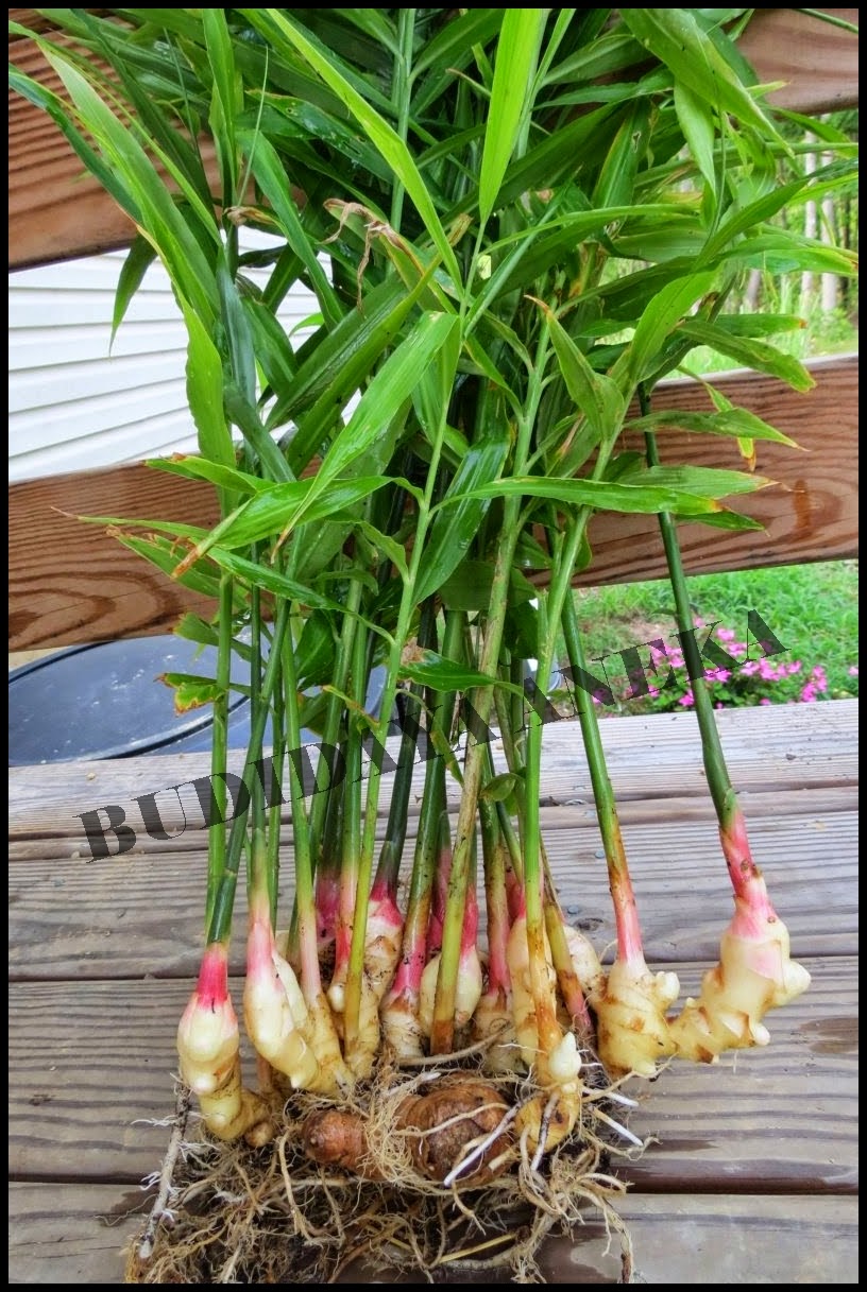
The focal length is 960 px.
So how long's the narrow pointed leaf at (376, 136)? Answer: Roughly 0.180 m.
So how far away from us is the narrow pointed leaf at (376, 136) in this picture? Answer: Roughly 0.523 m.
